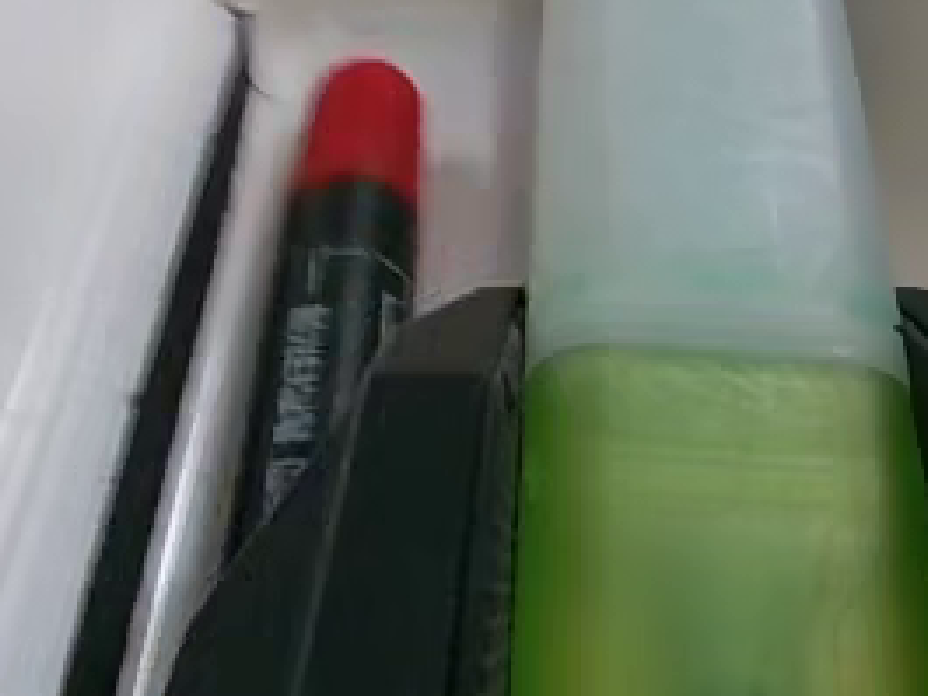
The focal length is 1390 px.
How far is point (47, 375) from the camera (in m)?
0.175
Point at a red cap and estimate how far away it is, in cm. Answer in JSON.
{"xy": [365, 138], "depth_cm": 20.3}
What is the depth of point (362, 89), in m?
0.210
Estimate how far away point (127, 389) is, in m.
0.178
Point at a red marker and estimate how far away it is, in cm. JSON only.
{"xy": [348, 229], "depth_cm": 18.9}
